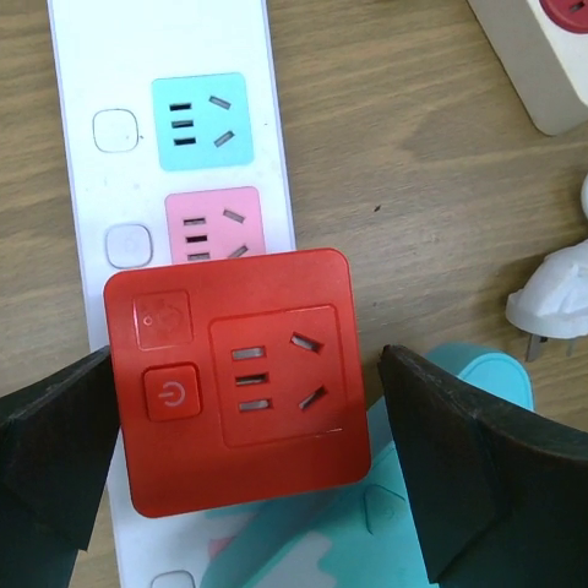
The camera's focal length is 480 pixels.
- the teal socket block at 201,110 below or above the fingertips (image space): above
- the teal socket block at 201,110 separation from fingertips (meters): 0.090
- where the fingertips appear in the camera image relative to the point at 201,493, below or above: above
